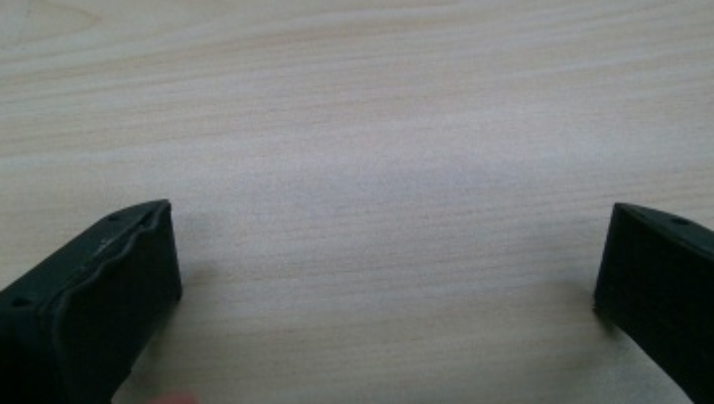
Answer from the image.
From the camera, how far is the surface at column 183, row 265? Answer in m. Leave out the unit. 0.111
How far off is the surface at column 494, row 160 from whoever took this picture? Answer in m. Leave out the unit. 0.123
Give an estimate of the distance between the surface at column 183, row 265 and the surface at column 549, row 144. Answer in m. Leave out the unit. 0.107
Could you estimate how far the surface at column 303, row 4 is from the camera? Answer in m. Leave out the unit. 0.140
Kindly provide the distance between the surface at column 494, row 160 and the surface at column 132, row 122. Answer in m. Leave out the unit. 0.106
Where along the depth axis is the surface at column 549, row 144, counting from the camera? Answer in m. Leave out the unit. 0.125
